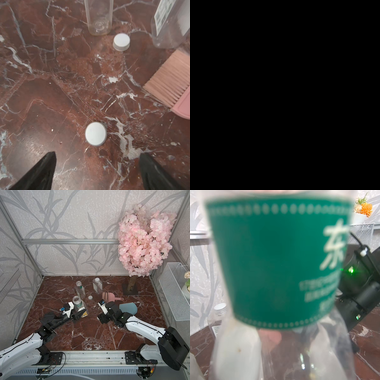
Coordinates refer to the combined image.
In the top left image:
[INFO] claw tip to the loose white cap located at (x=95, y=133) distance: 9.9 centimetres
